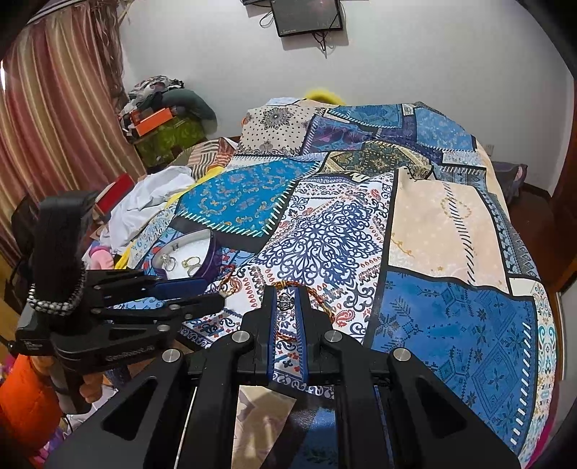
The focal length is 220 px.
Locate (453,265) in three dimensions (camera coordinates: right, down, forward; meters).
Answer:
(0.177, 0.027, 0.178)

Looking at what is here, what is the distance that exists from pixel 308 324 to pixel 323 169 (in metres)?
0.408

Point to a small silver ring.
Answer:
[285, 301]

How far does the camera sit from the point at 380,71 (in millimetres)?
975

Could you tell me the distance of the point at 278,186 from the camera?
0.388 meters

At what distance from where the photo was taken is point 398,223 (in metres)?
0.238

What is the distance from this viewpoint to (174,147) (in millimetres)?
1184

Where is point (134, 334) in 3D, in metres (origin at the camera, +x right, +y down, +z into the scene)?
(-0.088, 0.058, 0.104)

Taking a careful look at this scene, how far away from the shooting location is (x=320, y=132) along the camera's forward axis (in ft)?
2.015

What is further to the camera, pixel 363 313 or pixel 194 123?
pixel 194 123

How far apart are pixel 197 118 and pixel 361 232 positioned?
1837 mm

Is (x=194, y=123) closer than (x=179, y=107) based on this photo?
No

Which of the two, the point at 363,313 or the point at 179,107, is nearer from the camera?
the point at 363,313

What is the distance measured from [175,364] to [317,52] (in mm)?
1556

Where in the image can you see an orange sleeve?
(25, 390)

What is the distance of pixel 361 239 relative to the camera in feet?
0.744

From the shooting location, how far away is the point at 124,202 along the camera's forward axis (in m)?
0.788

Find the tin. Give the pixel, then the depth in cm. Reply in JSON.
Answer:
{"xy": [213, 253], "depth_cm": 27.6}

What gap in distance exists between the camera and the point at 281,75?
47.66 inches

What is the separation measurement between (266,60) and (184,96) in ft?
2.152

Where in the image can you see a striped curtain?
[54, 126]
